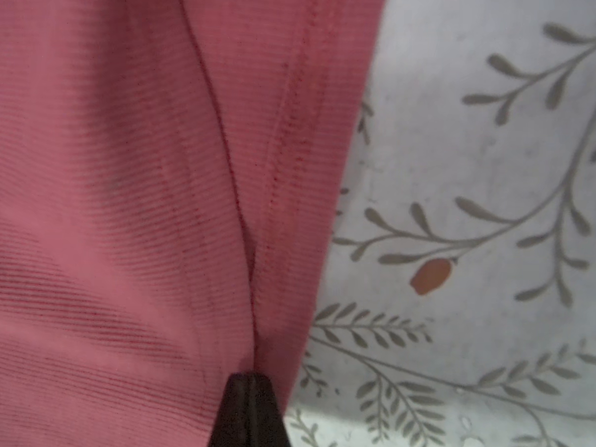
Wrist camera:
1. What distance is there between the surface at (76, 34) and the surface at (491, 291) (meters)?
0.11 m
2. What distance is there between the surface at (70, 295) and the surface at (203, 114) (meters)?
0.06 m
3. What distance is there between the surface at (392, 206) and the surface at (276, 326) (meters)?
0.04 m
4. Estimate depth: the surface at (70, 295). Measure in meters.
0.09 m
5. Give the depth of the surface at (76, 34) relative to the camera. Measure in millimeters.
57 mm
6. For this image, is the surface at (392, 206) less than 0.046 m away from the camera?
no
